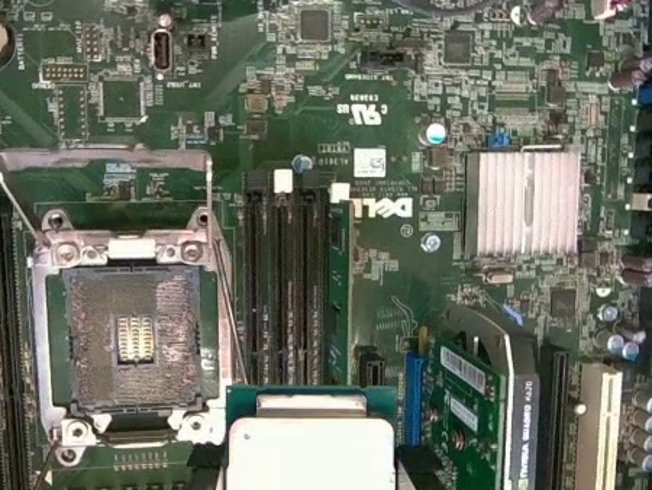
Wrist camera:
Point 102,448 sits 9 in from the camera.
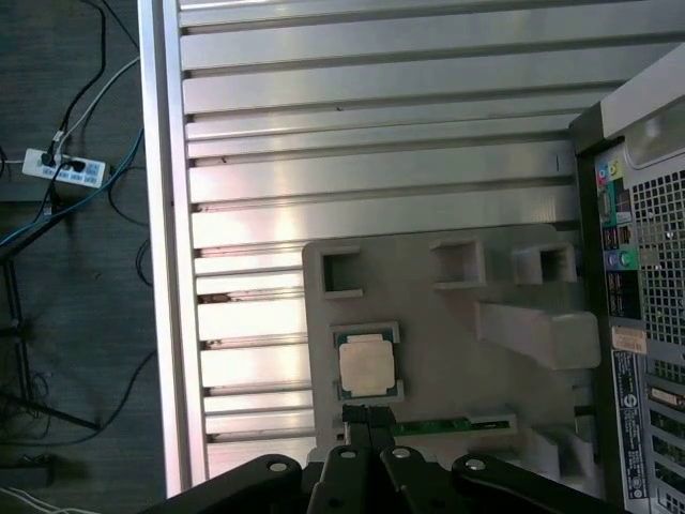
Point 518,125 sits 14 in from the camera.
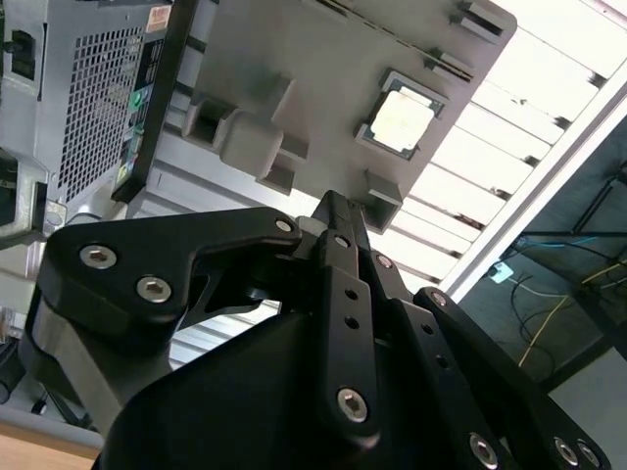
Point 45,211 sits 9 in from the camera.
